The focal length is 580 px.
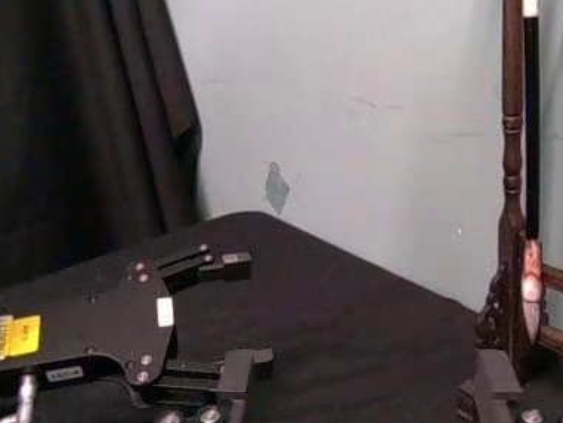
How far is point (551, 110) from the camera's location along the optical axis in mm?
391

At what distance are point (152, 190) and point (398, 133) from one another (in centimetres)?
51.5

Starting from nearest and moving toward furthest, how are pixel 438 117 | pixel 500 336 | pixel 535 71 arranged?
pixel 535 71, pixel 500 336, pixel 438 117

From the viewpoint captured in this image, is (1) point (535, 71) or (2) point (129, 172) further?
(2) point (129, 172)

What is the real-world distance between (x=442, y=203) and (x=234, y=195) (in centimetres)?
46.6

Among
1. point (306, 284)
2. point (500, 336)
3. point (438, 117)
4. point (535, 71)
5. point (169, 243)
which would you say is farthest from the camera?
point (169, 243)

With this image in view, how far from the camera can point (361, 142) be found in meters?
0.605

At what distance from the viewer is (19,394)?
1.030 ft

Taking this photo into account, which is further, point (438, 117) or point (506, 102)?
point (438, 117)

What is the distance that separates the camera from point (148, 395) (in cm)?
30.9

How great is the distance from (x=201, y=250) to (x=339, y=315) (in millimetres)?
226

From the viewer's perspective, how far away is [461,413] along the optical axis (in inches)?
15.95

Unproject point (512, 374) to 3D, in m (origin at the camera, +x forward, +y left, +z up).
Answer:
(0.148, -0.060, -0.043)

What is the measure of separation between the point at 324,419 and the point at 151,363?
0.176 meters

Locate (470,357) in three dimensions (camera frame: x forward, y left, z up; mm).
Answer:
(463, -153, -118)

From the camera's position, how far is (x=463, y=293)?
0.536 metres

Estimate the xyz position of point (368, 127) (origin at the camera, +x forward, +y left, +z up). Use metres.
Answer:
(0.585, -0.089, 0.085)

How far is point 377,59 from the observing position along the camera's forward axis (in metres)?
0.540

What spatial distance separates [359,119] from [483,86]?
0.561 ft

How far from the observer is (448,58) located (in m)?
0.466

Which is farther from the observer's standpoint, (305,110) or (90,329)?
(305,110)

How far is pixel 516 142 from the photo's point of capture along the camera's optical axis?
344 millimetres

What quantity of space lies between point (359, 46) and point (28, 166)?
563mm
